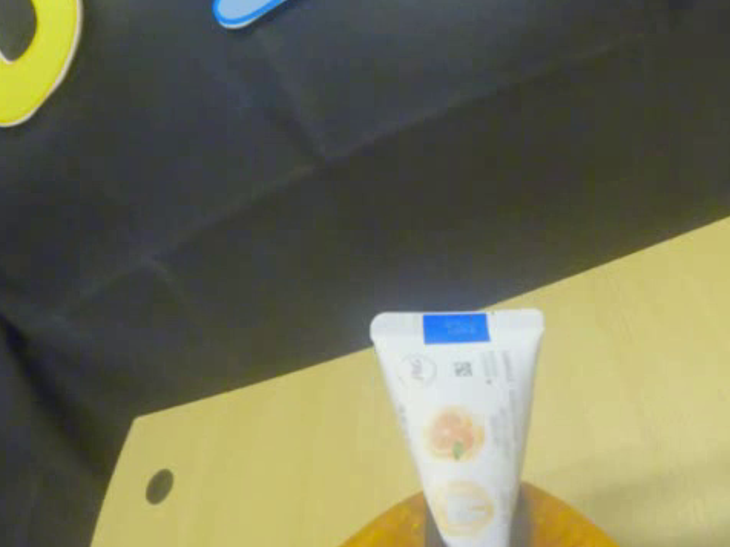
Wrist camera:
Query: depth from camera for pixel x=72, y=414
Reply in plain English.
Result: Pixel x=72, y=414 is at a depth of 875 mm.
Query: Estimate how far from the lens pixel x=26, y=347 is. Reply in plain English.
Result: Pixel x=26, y=347 appears at a camera distance of 816 mm.
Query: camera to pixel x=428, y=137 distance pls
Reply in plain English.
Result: The z-distance from the camera to pixel x=428, y=137 is 446 mm.
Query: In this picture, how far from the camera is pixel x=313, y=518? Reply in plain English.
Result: The camera depth at pixel x=313, y=518 is 327 mm.
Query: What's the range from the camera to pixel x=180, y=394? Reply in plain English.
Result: The image puts pixel x=180, y=394 at a depth of 806 mm.
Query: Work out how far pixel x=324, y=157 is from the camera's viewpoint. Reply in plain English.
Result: Looking through the camera, pixel x=324, y=157 is about 487 mm away.
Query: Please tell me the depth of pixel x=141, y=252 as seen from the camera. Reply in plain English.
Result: Pixel x=141, y=252 sits 628 mm from the camera.
